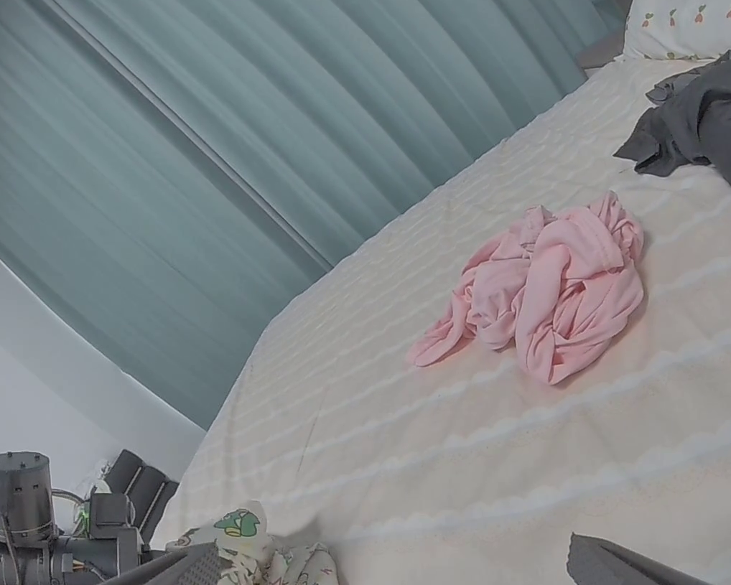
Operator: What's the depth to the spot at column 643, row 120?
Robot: 0.48 m
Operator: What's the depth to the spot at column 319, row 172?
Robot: 1.53 m
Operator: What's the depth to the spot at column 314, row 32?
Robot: 1.27 m
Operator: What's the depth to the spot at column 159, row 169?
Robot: 1.58 m
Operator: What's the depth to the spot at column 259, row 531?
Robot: 0.32 m
